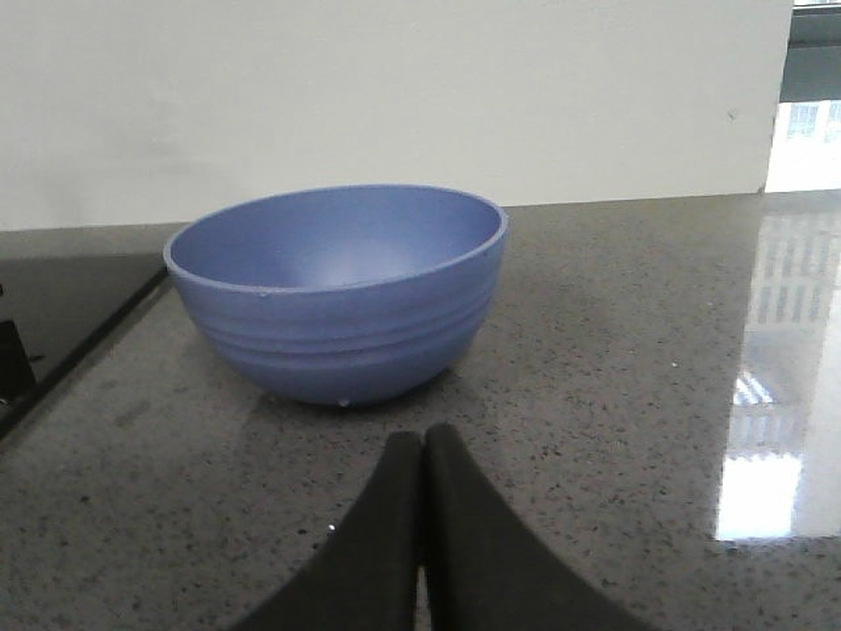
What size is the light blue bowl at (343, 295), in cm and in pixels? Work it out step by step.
True size ≈ 12.3 cm
Opposite edges: (188, 312), (496, 280)
Apparent size = √((496 - 188)² + (312 - 280)²) = 310 px
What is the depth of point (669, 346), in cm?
32.3
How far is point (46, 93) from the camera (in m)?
0.536
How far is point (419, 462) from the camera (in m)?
0.098
